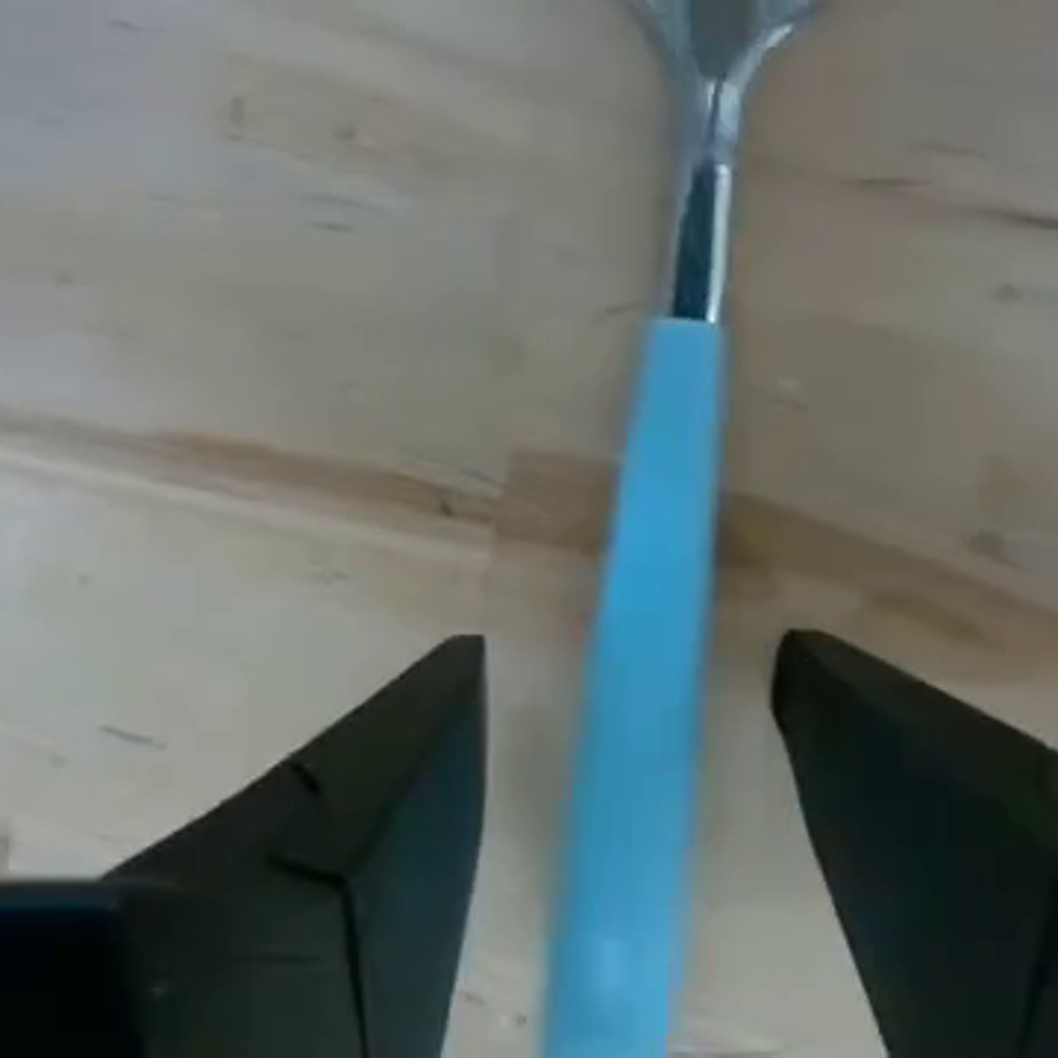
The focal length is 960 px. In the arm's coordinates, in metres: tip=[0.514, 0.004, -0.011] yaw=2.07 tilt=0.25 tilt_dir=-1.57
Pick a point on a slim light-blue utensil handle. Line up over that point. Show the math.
Slim light-blue utensil handle: at (615, 959)
Spot straight below the gripper: (660, 687)
Offset right in the picture ~ 0.000 m
Offset up in the picture ~ -0.018 m
Picture right, in the arm's axes = (cos(yaw), sin(yaw)) = (cos(2.07), sin(2.07)) = (-0.479, 0.878)
Picture up, in the arm's axes = (-sin(yaw), cos(yaw)) = (-0.878, -0.479)
Move = offset right * picture right + offset up * picture up = 0.000 * (-0.479, 0.878) + (-0.018) * (-0.878, -0.479) = (0.016, 0.009) m
New position = tip + move = (0.514, 0.004) + (0.016, 0.009) = (0.530, 0.013) m
Distance to move = sqrt(0.016**2 + 0.009**2) = 0.018 m
Already lined up (within 0.02 m)? 0.018 < 0.02, so yes
